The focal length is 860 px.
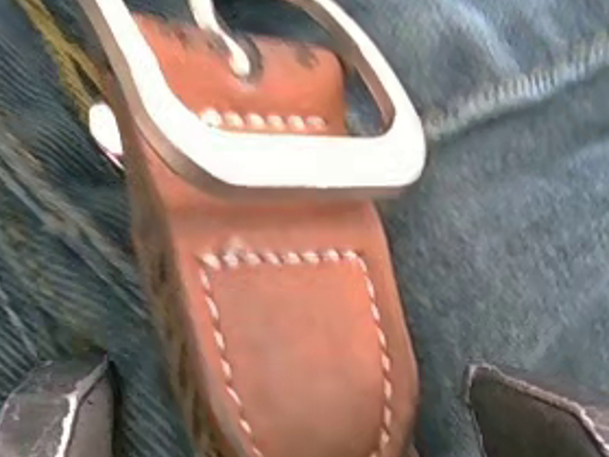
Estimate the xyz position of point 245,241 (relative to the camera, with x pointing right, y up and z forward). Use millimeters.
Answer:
(-7, -2, 96)

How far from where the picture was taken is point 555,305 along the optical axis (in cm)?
11.9

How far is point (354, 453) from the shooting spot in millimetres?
94

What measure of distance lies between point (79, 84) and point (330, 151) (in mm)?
32

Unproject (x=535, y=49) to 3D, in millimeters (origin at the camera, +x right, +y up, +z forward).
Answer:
(34, 26, 131)

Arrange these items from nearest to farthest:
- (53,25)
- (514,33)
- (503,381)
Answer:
(503,381) < (53,25) < (514,33)

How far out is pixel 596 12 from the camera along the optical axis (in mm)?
137

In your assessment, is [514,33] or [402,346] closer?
[402,346]

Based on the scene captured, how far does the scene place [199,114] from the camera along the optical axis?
0.097 meters

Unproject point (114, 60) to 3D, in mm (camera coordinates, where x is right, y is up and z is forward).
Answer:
(-21, 18, 94)

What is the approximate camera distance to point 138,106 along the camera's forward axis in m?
0.091

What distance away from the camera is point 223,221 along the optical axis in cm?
9.5

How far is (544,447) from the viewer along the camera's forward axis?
0.081m

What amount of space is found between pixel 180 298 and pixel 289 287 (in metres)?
0.013

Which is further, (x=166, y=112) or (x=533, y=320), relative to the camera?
(x=533, y=320)

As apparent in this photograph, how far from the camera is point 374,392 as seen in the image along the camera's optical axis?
99 millimetres

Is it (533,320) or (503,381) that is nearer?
(503,381)

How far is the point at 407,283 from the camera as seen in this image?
0.384ft

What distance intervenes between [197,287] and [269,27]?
0.049 meters

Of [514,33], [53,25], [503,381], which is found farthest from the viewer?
[514,33]
